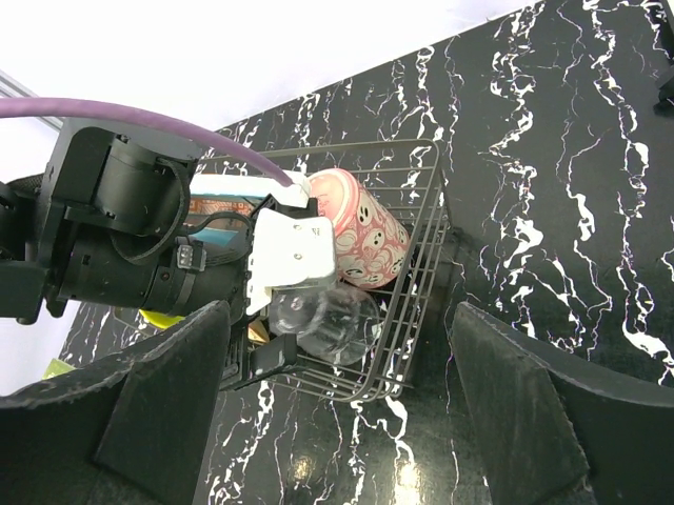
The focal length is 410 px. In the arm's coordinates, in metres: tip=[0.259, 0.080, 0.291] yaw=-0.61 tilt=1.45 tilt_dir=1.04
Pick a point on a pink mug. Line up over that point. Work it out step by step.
Pink mug: at (371, 241)
Going straight down, the gripper lands at: (507, 425)
Offset right in the image ≈ -0.073 m
Offset up in the image ≈ 0.160 m
Image right, in the arm's axes = (cos(yaw), sin(yaw)) = (cos(-0.61), sin(-0.61)) = (0.820, -0.573)
Image up, in the arm's axes = (-sin(yaw), cos(yaw)) = (0.573, 0.820)
Move = offset right × image right + offset up × image up = -0.073 × (0.820, -0.573) + 0.160 × (0.573, 0.820) = (0.032, 0.173) m
Target = tip + move = (0.259, 0.080) + (0.032, 0.173) = (0.291, 0.253) m
Length of the move = √(0.032² + 0.173²) = 0.176 m
Lined up before moving (within 0.02 m)? 0.176 ≥ 0.02, so no
